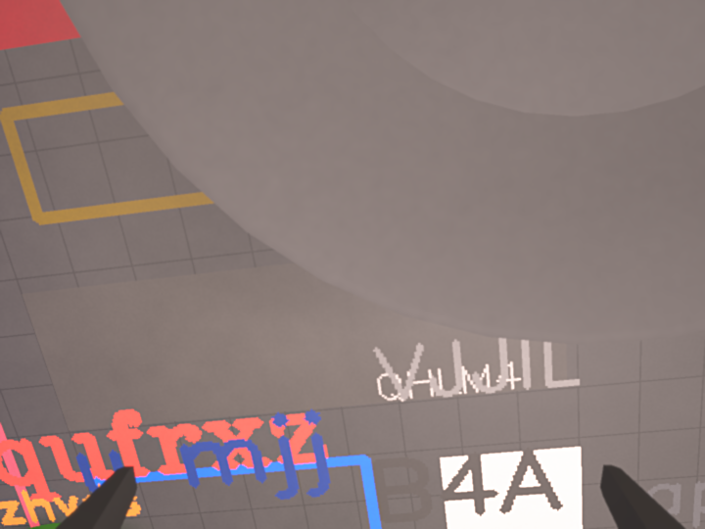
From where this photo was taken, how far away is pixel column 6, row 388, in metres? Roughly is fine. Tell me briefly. 0.19 m, roughly.
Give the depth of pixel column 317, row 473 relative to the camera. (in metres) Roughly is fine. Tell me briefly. I'd say 0.19 m.
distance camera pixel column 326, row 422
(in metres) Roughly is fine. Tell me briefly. 0.19 m.
